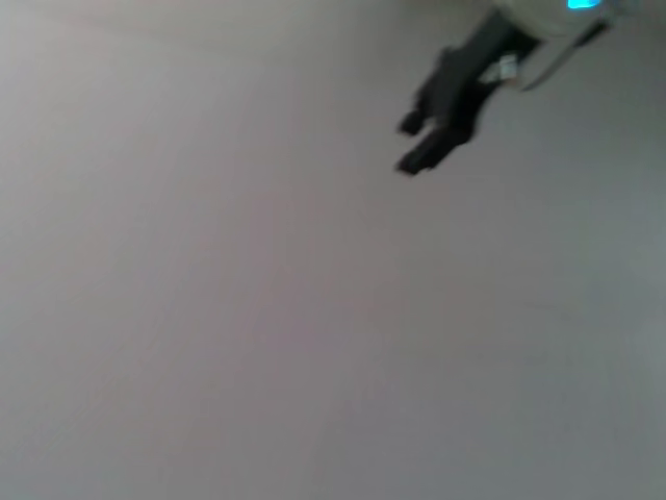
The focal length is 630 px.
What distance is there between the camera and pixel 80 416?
0.493 metres

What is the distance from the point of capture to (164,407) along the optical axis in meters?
0.503

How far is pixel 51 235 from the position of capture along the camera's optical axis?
564mm

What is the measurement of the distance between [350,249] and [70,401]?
10.45 inches

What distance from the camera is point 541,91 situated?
0.693 m

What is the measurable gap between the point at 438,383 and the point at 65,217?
0.360 metres

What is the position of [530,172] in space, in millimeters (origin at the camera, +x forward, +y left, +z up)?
(642, -205, 81)

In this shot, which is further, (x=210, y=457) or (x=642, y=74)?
(x=642, y=74)

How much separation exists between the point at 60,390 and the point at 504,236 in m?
0.409

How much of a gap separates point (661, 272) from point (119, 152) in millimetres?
525

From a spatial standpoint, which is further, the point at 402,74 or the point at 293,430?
the point at 402,74

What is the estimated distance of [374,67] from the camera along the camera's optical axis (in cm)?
69.6

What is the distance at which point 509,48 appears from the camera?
38.9 cm

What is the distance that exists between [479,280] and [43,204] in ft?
1.316

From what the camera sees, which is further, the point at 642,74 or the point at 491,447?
the point at 642,74

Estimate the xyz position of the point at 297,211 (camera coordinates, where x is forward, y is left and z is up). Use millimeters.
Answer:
(599, 27, 39)

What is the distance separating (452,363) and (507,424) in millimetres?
65

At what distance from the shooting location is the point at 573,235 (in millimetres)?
610

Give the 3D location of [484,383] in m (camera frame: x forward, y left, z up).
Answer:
(0.534, -0.133, -0.110)

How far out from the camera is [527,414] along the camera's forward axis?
0.525 m

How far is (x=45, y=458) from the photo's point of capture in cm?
47.6
